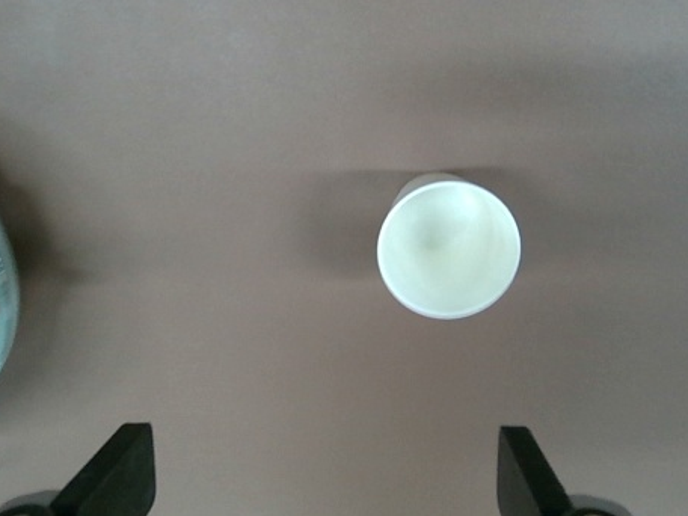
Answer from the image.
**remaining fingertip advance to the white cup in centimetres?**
23.4 cm

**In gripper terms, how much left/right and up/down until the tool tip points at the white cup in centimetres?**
6.9 cm right, 3.9 cm up

